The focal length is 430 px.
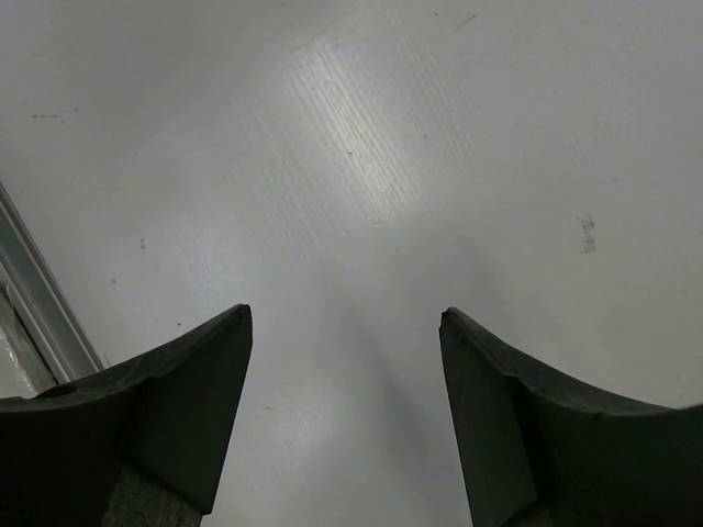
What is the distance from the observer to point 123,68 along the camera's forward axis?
0.330 metres

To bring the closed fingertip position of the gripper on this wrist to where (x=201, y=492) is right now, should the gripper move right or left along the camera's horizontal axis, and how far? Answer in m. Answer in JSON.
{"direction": "left", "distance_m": 0.033}

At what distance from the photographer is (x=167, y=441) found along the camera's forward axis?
0.086m

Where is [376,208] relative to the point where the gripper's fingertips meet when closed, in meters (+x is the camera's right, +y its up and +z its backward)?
(0.017, 0.058, -0.171)

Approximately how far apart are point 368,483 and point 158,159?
303mm

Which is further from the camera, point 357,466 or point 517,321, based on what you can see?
point 357,466

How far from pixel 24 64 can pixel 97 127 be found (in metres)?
0.077

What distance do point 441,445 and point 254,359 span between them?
15.9cm

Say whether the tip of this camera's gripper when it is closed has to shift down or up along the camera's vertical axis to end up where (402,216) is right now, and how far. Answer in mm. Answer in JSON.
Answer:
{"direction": "up", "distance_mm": 51}

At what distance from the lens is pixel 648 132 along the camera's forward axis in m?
0.297

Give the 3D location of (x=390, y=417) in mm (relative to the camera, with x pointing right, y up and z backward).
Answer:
(22, -121, -332)

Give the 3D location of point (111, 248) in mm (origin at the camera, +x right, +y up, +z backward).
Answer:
(-201, 9, -344)

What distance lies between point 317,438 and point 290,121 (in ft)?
0.807

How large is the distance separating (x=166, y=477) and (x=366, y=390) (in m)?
0.257

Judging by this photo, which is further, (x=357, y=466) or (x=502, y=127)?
(x=357, y=466)

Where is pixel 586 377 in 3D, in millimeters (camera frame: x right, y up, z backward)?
(166, -86, -315)

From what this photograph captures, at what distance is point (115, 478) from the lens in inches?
2.71

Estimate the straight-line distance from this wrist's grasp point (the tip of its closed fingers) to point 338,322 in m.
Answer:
0.183

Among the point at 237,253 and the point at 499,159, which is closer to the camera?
the point at 499,159

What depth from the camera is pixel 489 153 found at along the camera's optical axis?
0.309 meters

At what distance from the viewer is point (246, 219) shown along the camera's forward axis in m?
0.330

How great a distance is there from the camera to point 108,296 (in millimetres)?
348

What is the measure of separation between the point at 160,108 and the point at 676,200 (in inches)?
15.10

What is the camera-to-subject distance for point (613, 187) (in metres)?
0.302

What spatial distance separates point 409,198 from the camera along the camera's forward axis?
0.317 meters
